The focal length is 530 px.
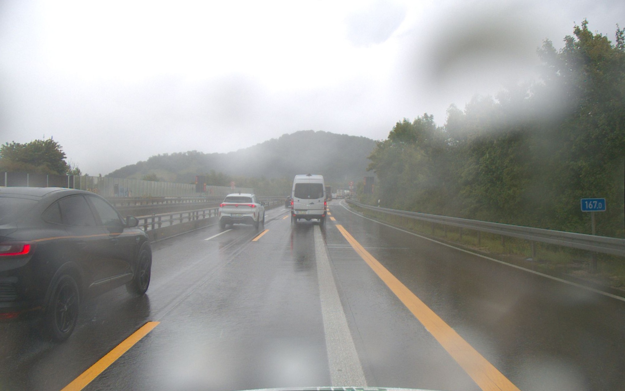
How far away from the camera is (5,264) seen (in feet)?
14.2

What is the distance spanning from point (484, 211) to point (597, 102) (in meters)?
9.86

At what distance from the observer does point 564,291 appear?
1102 centimetres

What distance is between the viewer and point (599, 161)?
55.7 feet

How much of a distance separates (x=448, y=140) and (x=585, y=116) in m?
16.7

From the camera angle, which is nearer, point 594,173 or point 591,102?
point 594,173

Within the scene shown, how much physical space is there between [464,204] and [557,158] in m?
11.4

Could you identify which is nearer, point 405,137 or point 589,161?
point 589,161

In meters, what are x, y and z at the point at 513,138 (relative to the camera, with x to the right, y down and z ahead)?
(8.87, -2.33, 23.82)

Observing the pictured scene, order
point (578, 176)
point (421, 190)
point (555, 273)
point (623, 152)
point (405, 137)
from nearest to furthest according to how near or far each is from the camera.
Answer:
point (555, 273) < point (623, 152) < point (578, 176) < point (421, 190) < point (405, 137)

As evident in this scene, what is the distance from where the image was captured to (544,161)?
20.2 metres

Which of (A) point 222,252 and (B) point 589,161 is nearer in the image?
(B) point 589,161

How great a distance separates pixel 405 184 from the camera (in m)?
53.1

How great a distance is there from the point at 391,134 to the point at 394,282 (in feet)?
167

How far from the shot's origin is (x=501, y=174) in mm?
24560

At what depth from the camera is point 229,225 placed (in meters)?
23.1

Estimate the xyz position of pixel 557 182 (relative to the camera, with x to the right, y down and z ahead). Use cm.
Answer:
(886, -35, 1943)

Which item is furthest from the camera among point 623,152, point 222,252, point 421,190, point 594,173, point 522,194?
point 421,190

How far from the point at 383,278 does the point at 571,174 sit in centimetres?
1132

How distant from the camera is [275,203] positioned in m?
64.5

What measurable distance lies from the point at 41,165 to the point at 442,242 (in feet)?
237

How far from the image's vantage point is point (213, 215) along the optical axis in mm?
26832

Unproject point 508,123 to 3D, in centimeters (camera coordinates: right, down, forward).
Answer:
(901, -307, 2482)
